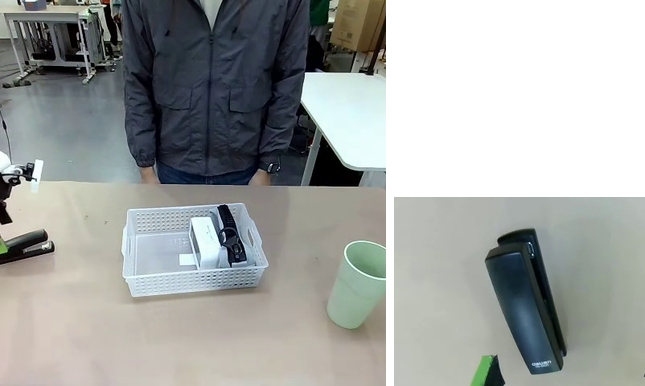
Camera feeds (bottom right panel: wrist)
[request] How far away does the black stapler @ (x=525, y=301) sit from the point where this was shot? Tell me briefly.
[reply] From the lens, the black stapler @ (x=525, y=301) is about 19.0 cm away.
[request] How far is the surface at (x=551, y=299) from the black stapler @ (x=525, y=301)? Tell me briefly.
[reply] The estimated distance from the black stapler @ (x=525, y=301) to the surface at (x=551, y=299) is 5.0 cm.
[request] I want to know how far the surface at (x=545, y=272) is from the camera. Tell me briefly.
[reply] Along the camera's viewing axis, the surface at (x=545, y=272) is 22.8 cm out.
